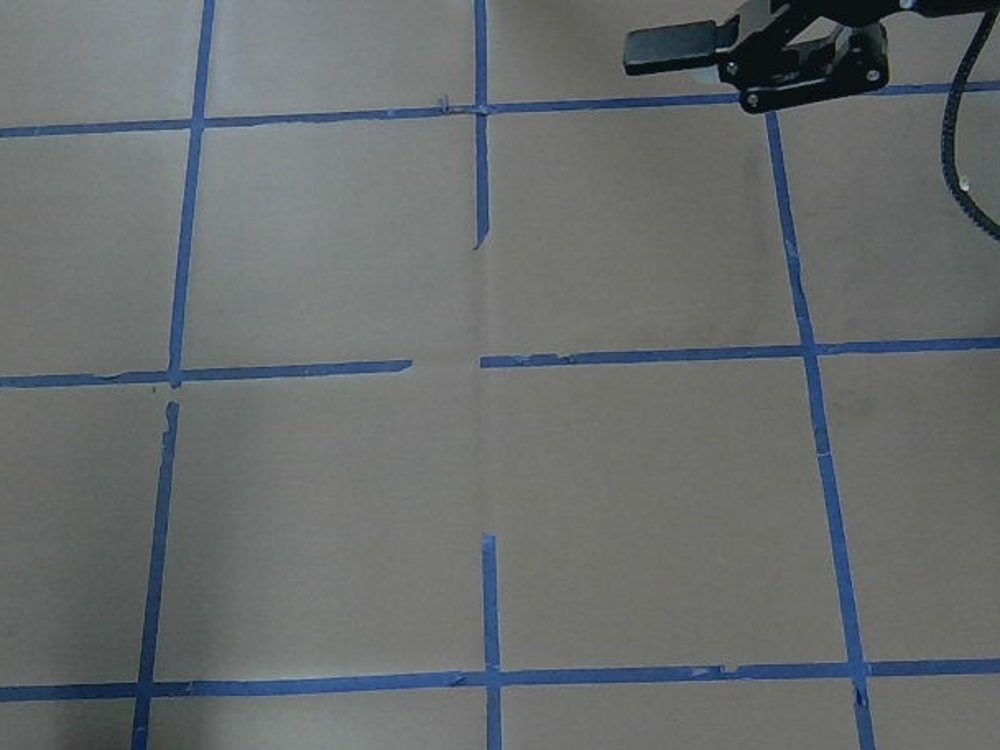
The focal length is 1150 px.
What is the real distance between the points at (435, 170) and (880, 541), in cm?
45.4
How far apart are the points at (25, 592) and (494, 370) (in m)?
0.38
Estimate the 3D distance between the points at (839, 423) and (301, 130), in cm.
50.2
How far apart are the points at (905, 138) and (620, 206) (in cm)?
24.4
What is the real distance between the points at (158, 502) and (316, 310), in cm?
19.2
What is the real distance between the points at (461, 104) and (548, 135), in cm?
8.3
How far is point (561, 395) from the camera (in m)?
0.87
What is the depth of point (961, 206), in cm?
91.8
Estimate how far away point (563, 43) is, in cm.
100.5
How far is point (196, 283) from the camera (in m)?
0.93
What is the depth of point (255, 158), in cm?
97.7
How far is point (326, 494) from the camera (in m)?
0.84
